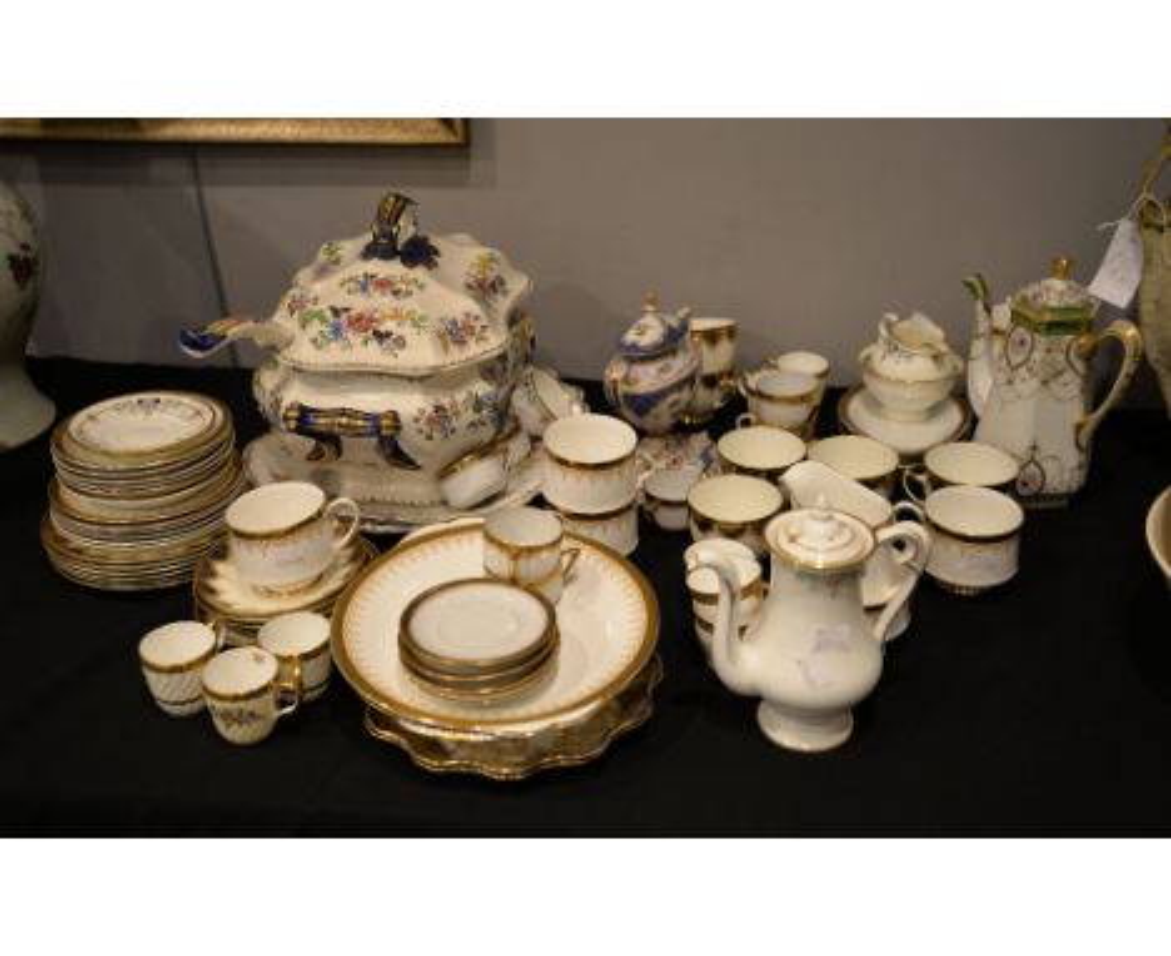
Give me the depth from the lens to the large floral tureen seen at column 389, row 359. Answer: 164 cm
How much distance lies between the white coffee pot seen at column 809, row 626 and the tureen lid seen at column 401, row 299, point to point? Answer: 51 cm
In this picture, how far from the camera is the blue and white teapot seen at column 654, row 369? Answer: 176 cm
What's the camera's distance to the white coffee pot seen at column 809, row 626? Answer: 142 cm
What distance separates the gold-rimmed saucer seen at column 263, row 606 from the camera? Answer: 157 cm
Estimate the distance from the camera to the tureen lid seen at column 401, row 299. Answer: 167 cm
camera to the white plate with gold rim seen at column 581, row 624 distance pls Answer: 155 cm
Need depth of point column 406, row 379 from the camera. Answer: 165 cm
